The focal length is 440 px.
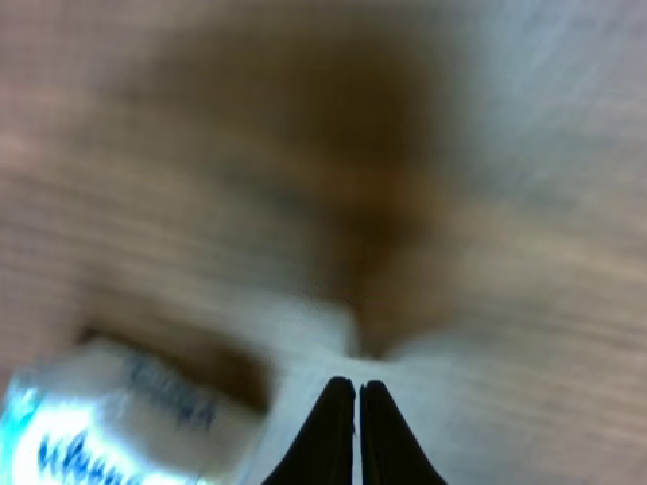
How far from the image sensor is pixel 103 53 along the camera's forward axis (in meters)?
0.095

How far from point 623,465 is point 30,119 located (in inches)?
6.53

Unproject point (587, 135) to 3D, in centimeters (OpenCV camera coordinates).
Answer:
(5.4, -2.2, 8.4)

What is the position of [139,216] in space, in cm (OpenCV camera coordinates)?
(-4.2, -0.6, 10.5)

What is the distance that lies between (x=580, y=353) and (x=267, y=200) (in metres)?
0.082

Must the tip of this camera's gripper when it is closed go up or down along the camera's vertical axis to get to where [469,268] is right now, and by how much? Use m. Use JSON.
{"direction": "up", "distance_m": 0.028}

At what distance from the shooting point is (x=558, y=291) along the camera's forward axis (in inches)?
3.74

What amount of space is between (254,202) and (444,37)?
0.053m

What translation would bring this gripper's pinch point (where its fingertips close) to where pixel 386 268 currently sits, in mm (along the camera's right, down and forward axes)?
(6, -28, 5)

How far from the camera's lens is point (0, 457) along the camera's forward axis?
0.103 meters

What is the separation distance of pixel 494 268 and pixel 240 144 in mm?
62

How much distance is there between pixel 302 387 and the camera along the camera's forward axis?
4.46 inches

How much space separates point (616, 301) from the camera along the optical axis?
9.4cm

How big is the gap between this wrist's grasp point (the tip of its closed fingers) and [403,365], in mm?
18

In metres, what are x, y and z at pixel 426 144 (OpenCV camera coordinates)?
(0.022, -0.020, 0.090)

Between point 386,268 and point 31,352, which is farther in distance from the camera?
point 31,352

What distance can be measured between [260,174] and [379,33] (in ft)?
0.125

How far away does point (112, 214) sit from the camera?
0.348 ft

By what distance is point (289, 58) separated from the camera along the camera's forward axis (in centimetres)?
8.9

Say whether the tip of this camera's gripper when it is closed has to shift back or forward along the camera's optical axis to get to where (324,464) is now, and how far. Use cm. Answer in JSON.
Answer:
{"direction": "back", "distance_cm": 3.5}

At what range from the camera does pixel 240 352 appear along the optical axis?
0.370ft

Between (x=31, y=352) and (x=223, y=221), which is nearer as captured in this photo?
(x=223, y=221)

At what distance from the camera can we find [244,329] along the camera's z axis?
110 mm

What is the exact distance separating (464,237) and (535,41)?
4.2 centimetres
